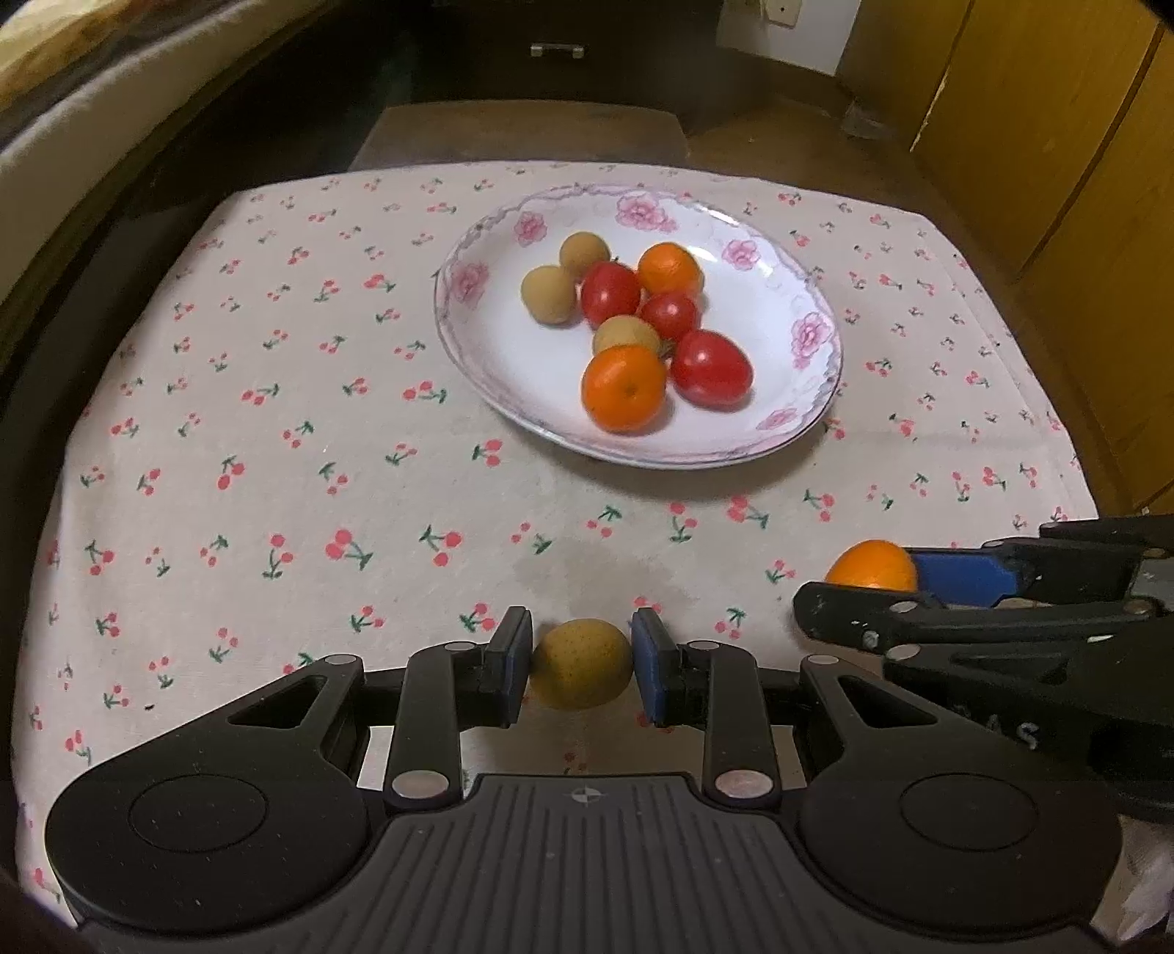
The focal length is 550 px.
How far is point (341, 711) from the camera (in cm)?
7.8
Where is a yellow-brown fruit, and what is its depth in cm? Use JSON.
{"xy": [580, 673], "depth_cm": 14.2}
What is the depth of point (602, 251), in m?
0.261
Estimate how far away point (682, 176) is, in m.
0.340
